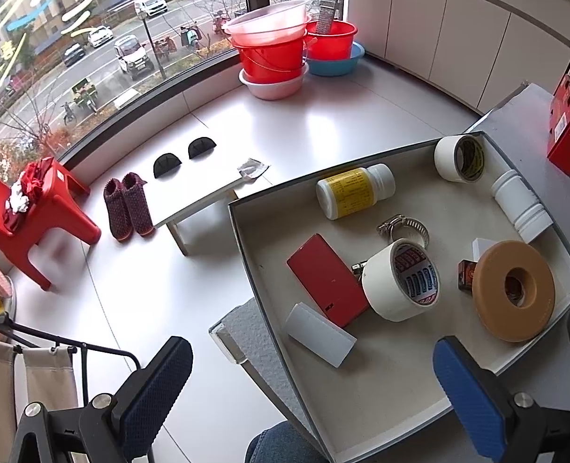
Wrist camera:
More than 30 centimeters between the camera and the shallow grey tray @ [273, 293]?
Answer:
No.
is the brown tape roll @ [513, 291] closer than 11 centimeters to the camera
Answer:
No.
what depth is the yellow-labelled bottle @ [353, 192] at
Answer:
Its depth is about 22.5 centimeters.
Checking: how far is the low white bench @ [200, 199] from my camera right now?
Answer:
75.2 centimeters or so.
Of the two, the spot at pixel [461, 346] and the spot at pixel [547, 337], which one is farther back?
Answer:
The spot at pixel [547, 337] is the more distant one.
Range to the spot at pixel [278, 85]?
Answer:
Estimated at 118.4 centimeters.
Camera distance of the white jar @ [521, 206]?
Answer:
I'd say 20.3 centimeters.
